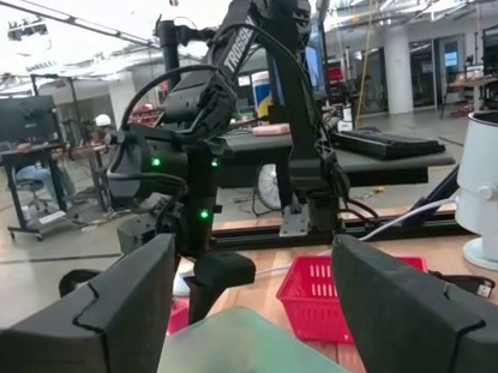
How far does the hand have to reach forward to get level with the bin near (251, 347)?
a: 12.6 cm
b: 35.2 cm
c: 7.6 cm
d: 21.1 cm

d: 21.1 cm

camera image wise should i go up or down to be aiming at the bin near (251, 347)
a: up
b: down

b: down

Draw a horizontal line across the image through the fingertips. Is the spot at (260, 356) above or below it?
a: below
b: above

a: below

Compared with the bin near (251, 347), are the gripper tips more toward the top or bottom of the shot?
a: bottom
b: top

b: top

